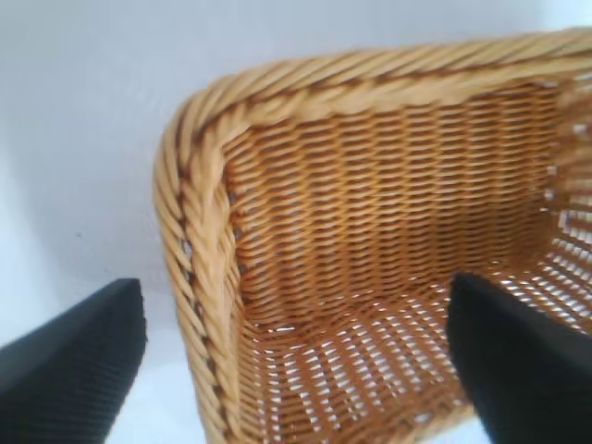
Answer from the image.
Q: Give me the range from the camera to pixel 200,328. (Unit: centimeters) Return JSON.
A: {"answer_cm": 17.0}
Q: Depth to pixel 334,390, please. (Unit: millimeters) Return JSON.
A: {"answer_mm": 251}
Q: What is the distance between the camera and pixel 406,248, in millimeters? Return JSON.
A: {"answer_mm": 288}
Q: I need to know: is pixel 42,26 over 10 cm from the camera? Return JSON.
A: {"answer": true}
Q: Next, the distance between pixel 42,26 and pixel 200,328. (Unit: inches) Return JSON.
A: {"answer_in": 5.4}
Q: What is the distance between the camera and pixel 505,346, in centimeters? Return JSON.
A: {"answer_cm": 9.6}
